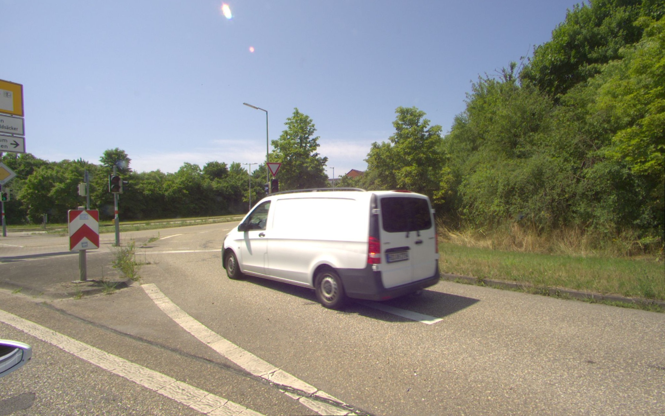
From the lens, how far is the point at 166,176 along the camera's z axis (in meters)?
63.1

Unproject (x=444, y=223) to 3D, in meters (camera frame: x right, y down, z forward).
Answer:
(1.87, 0.14, 5.66)

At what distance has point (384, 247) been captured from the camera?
4.59 metres

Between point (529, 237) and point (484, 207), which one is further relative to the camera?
point (484, 207)

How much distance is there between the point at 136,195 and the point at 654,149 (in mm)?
59515

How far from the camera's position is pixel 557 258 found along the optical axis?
10.4 meters

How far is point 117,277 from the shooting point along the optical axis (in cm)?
724

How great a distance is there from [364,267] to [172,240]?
1661cm

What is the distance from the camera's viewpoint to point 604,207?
1199 centimetres

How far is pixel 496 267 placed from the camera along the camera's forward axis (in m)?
8.15

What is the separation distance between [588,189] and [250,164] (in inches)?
1527

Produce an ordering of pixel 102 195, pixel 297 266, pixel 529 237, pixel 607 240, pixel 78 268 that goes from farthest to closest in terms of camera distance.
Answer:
pixel 102 195
pixel 529 237
pixel 607 240
pixel 78 268
pixel 297 266

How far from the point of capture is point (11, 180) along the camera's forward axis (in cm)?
1187

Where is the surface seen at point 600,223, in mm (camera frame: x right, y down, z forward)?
(9058, 307, 11509)

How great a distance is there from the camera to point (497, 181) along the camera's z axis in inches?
567

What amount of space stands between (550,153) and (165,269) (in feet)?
47.3

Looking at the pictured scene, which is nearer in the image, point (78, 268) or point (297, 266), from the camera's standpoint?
point (297, 266)

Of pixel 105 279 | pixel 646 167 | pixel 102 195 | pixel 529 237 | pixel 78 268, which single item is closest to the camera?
pixel 105 279

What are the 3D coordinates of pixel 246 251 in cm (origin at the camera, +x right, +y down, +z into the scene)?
(-183, 76, 714)

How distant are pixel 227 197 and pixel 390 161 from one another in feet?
222

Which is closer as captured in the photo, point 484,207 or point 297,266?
point 297,266

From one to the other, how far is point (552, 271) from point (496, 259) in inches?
74.3

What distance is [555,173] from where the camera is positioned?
489 inches
